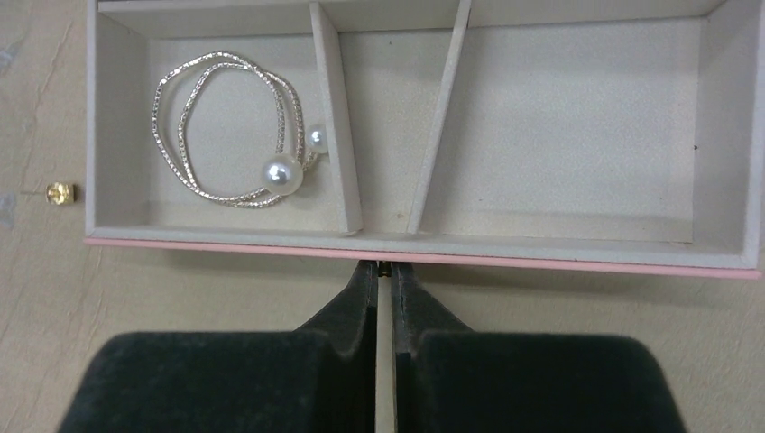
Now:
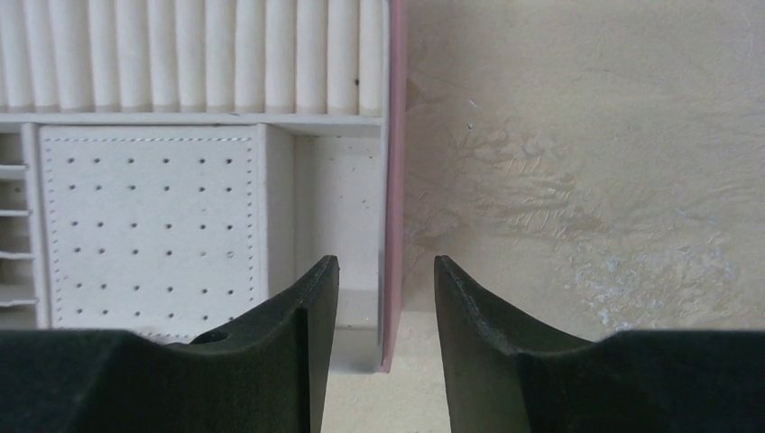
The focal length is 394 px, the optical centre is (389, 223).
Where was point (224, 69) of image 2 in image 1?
out of view
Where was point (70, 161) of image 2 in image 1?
out of view
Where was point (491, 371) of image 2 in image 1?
on the gripper
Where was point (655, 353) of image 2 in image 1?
on the gripper
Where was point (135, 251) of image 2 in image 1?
out of view
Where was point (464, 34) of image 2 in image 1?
out of view
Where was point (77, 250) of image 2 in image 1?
out of view
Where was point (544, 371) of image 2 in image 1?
on the gripper
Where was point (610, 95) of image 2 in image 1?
out of view
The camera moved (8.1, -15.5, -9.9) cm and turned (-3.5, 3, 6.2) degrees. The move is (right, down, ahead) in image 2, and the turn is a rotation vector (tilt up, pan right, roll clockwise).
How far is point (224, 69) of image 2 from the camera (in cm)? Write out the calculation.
Same point in image 1: out of view, so can't triangulate
Depth by eye ~ 16.2 cm
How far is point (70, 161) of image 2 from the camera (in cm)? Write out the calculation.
Same point in image 1: out of view, so can't triangulate
Depth by eye ~ 17.0 cm
